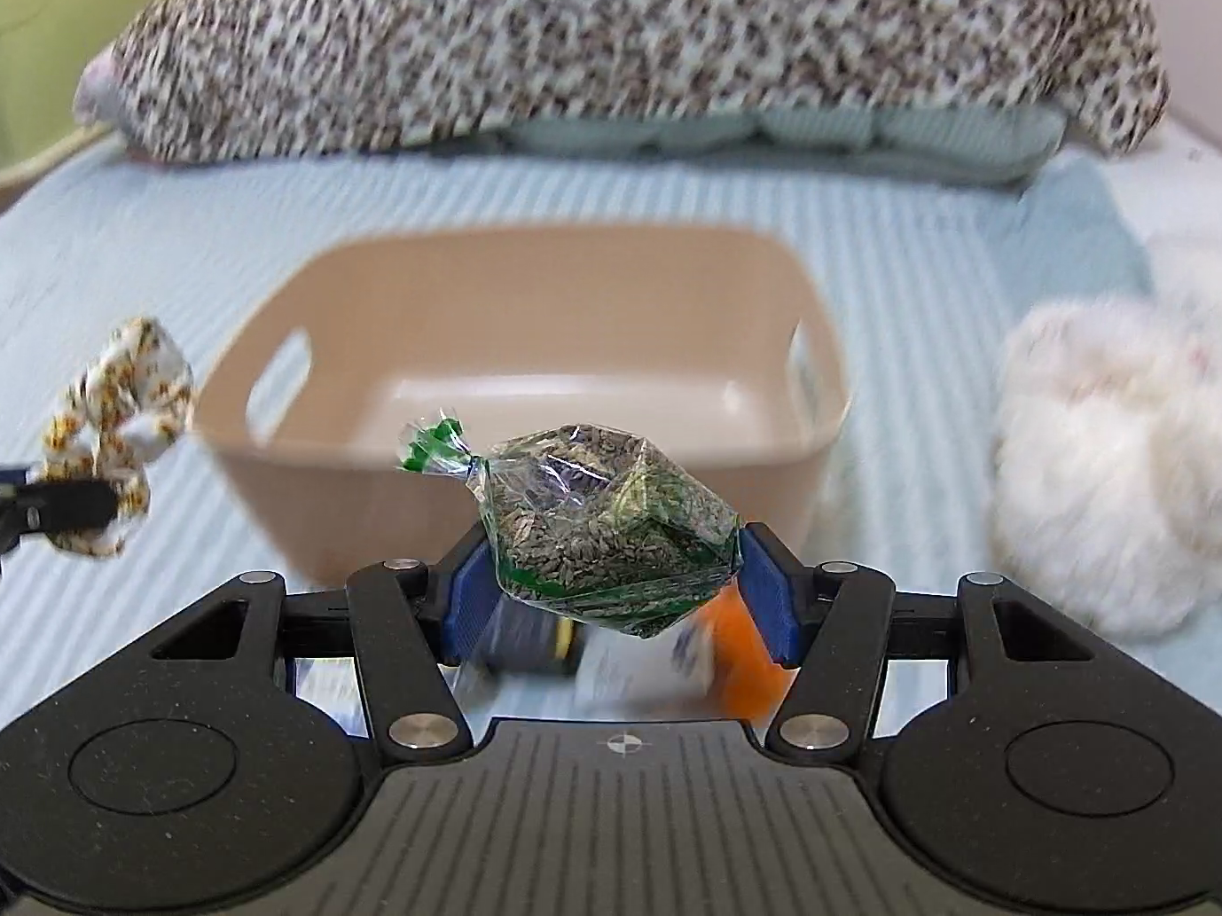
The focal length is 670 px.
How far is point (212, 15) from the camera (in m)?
0.683
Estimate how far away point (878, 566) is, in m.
0.314
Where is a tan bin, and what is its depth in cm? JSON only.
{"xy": [698, 341], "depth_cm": 41.3}
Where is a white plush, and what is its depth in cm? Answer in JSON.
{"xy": [1137, 485], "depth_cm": 24.2}
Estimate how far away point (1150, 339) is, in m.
0.275
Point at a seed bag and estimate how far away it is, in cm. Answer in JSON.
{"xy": [599, 533], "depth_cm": 11.4}
